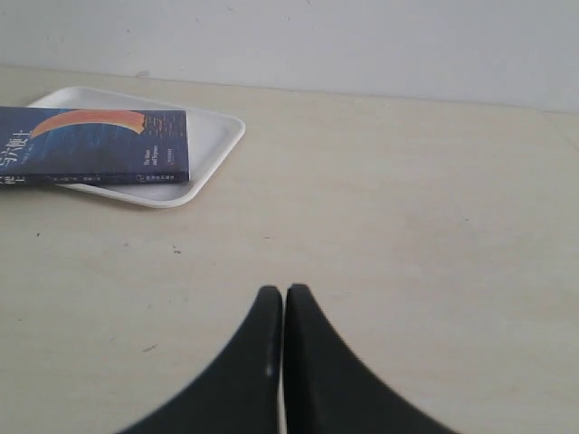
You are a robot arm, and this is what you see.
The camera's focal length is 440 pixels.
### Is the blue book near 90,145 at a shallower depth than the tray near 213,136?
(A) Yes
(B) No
A

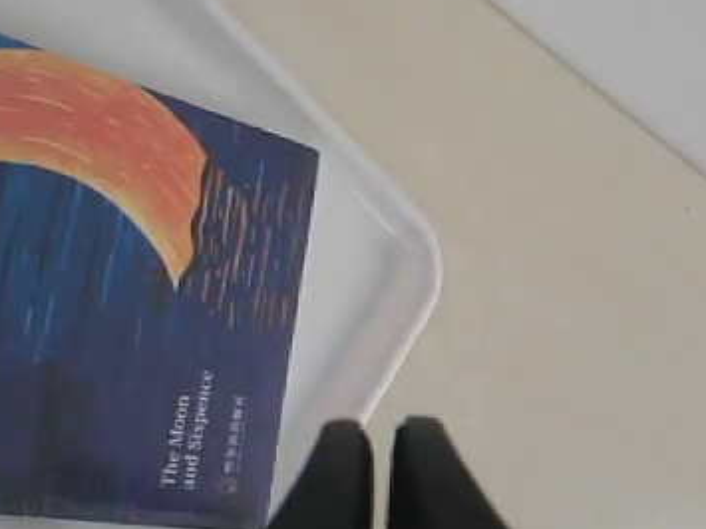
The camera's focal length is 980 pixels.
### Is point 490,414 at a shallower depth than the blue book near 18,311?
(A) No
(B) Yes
A

